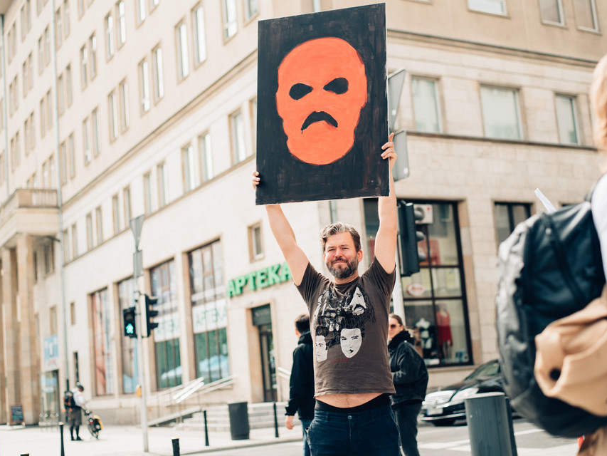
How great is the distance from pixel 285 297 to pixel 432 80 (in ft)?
24.5

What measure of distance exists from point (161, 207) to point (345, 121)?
26.2 metres

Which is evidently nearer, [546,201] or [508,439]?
[546,201]

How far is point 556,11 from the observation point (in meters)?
26.6

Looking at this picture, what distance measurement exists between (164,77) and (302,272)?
26.8 metres

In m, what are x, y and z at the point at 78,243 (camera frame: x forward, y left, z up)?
(39.59, 10.75, -0.73)

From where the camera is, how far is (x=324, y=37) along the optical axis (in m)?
4.21

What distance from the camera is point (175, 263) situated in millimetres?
29238

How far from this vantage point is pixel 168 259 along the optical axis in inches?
1170

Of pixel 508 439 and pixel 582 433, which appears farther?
pixel 508 439

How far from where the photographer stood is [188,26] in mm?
27981

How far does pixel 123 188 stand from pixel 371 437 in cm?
3083

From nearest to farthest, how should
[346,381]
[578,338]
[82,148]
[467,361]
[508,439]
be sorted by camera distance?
[578,338] → [346,381] → [508,439] → [467,361] → [82,148]

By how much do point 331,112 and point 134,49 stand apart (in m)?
29.8

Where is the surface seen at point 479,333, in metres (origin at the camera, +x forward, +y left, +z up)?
(22.71, -4.87, -2.91)

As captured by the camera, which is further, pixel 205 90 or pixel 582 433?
pixel 205 90

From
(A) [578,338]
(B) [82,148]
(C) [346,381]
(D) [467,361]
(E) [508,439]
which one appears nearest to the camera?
(A) [578,338]

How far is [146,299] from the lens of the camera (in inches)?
682

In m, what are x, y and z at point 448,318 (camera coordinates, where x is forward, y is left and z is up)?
(22.77, -4.01, -2.49)

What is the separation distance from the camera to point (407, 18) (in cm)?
2313

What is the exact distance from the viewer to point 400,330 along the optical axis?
8.22 meters

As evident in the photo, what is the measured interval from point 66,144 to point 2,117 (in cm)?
1620

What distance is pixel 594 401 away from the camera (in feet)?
6.19
